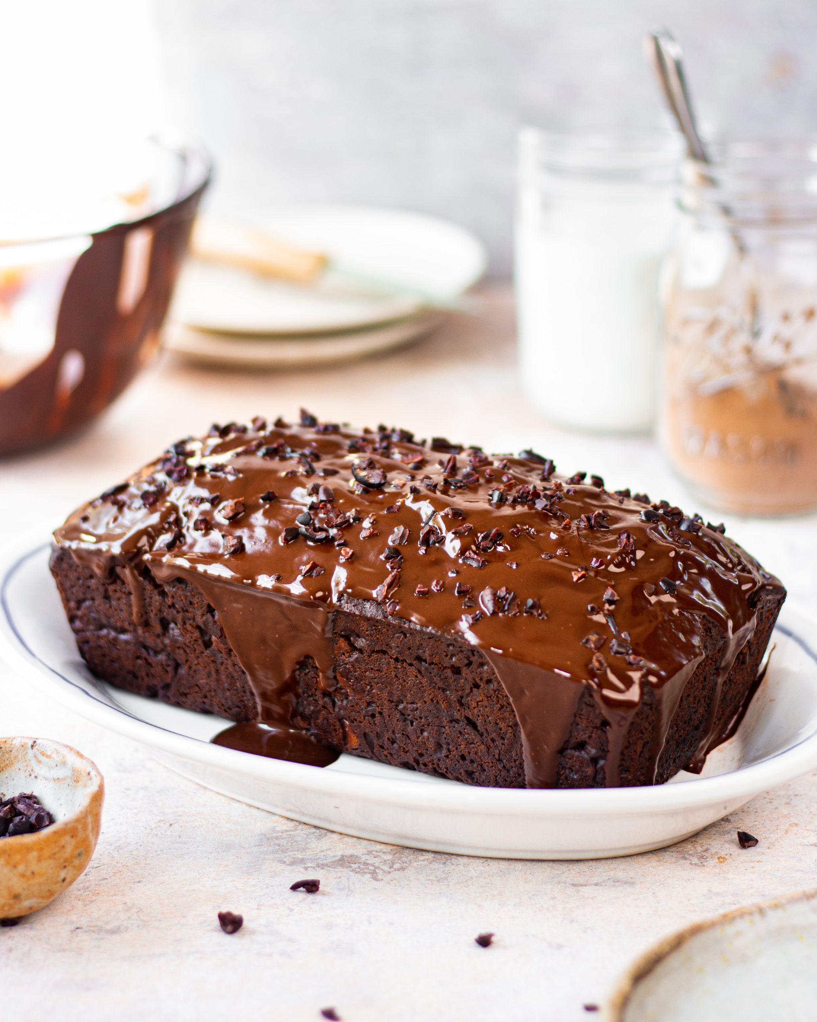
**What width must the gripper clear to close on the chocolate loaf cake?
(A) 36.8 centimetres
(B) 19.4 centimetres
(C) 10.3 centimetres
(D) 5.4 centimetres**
C

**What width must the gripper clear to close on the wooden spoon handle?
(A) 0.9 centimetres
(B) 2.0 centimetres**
B

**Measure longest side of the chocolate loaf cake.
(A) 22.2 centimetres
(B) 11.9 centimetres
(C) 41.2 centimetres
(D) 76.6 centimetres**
A

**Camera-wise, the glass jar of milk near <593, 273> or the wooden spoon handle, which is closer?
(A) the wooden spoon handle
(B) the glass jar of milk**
B

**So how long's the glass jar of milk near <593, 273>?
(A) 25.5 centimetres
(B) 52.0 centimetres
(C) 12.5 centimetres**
C

